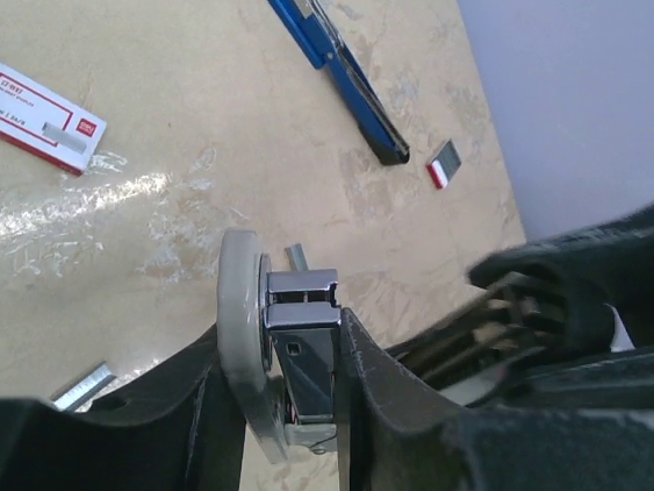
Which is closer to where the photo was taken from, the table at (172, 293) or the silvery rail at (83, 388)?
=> The silvery rail.
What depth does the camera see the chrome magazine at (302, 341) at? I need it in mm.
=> 120 mm.
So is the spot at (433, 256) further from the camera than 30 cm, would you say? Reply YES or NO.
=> YES.
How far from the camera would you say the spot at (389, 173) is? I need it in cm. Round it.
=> 53 cm.
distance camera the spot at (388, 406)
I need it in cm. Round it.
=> 7 cm.
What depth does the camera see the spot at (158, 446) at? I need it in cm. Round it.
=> 5 cm.
